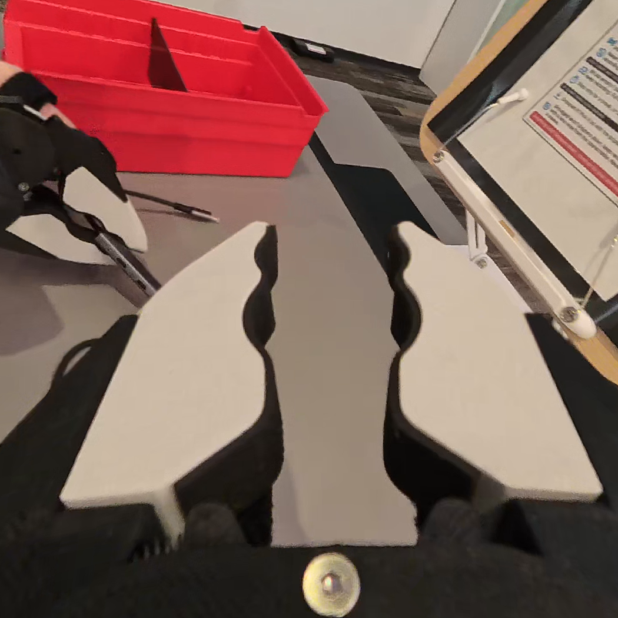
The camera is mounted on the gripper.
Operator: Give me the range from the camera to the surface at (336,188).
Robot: 59.6 centimetres
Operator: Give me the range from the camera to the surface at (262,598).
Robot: 5.4 centimetres
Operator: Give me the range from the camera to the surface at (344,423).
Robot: 38.2 centimetres
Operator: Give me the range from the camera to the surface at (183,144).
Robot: 47.3 centimetres
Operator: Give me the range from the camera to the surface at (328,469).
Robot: 35.4 centimetres
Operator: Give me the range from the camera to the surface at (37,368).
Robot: 33.3 centimetres
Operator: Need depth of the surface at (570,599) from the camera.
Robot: 5.1 centimetres
